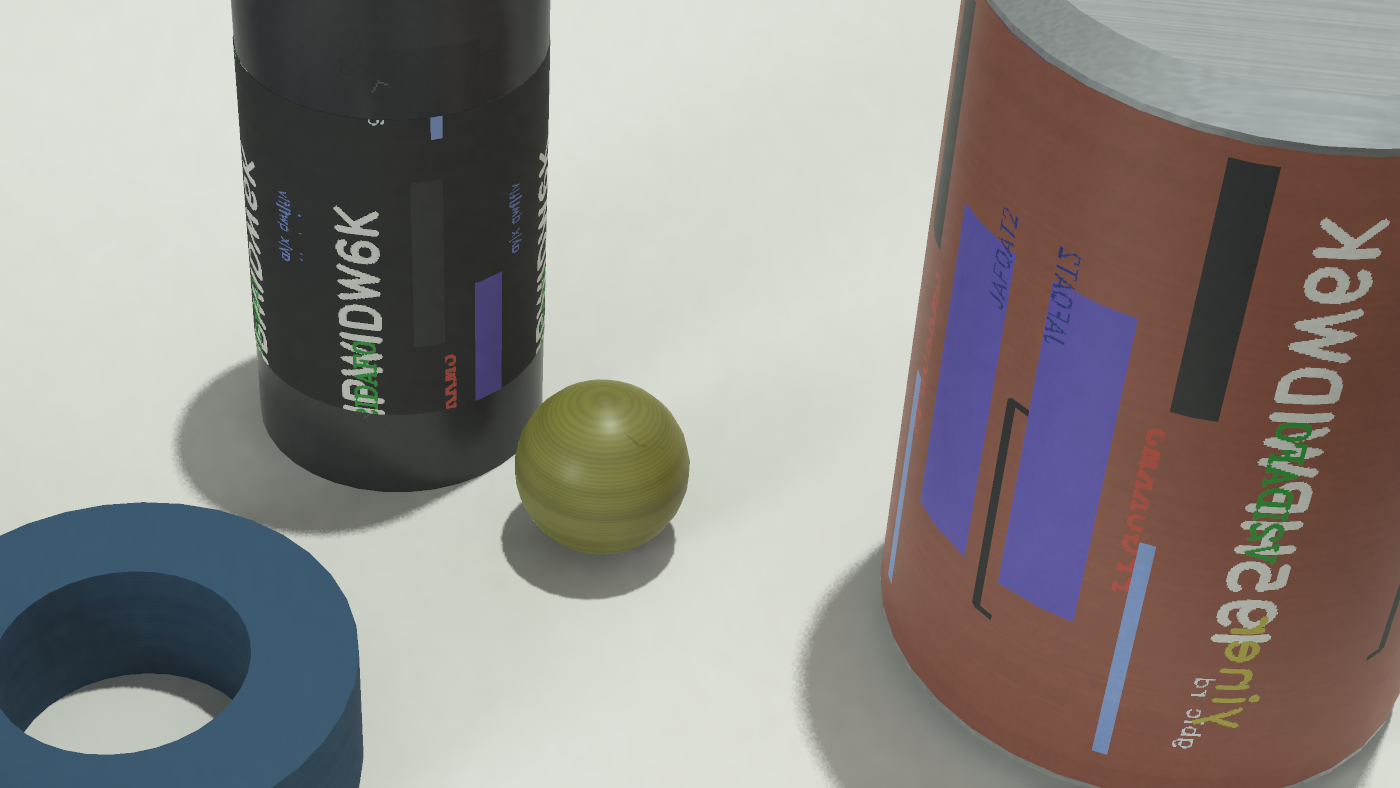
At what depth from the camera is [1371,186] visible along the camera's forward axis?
0.26 meters

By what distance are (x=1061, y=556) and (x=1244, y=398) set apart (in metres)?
0.04

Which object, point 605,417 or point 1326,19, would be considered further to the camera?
point 605,417

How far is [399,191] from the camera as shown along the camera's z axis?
1.082 feet

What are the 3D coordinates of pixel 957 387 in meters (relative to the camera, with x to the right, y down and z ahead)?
(0.032, -0.001, 0.303)

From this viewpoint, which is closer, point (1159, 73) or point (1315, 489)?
point (1159, 73)

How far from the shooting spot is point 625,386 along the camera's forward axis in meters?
0.35

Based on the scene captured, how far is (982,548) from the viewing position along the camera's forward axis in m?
0.31

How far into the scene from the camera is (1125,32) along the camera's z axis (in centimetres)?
26.3

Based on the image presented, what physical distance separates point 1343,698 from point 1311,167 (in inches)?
3.44

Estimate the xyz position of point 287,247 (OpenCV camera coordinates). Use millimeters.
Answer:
(-57, -20, 341)

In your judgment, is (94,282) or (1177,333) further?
(94,282)

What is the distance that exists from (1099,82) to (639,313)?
0.490 ft

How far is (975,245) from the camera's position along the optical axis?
29.1cm

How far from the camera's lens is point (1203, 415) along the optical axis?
280 millimetres

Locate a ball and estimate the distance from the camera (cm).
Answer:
(602, 466), 34.0 cm

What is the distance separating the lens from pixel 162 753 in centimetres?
29.7

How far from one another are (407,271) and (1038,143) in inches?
4.02
